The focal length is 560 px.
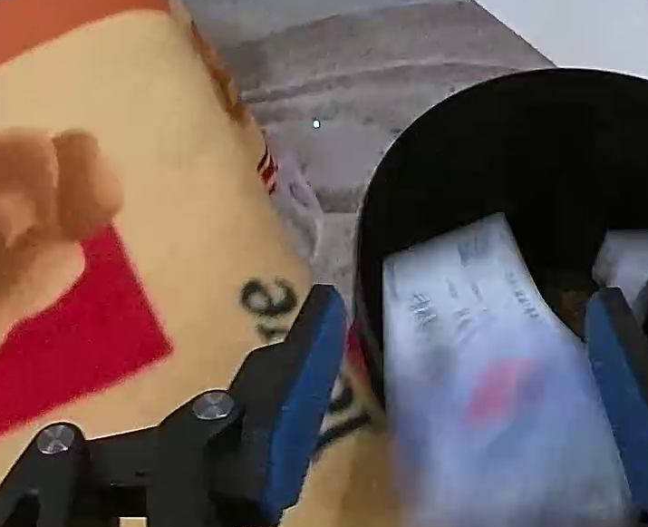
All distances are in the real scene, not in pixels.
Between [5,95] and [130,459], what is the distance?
0.721 feet

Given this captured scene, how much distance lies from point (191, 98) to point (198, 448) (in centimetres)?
17.7

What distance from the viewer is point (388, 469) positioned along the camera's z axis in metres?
0.140

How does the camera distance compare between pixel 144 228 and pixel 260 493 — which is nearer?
pixel 260 493

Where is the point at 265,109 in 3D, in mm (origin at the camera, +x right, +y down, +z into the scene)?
(-103, -249, 900)

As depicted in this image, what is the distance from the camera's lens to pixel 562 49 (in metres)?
0.948

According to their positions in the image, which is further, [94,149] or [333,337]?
[94,149]

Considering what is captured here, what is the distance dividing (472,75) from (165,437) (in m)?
0.949

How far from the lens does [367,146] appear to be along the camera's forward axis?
2.771 feet

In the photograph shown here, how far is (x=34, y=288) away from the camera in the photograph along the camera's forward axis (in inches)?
6.96

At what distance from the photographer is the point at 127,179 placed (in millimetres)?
198

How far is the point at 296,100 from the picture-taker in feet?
2.977

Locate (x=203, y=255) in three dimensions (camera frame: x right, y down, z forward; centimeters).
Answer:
(-3.9, -0.2, 17.9)

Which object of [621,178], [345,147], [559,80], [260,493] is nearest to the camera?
[260,493]

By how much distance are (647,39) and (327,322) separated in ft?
3.852

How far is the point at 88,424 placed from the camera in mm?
152

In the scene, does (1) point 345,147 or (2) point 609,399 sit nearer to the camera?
(2) point 609,399

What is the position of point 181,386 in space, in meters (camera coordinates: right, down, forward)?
(-0.042, 0.036, 0.156)

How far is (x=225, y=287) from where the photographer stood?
17.1 centimetres

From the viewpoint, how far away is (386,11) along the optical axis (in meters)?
1.025

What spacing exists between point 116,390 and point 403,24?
3.297ft

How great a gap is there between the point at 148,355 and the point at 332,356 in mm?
75

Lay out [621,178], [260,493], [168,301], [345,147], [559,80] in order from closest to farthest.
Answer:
[260,493] → [168,301] → [559,80] → [621,178] → [345,147]
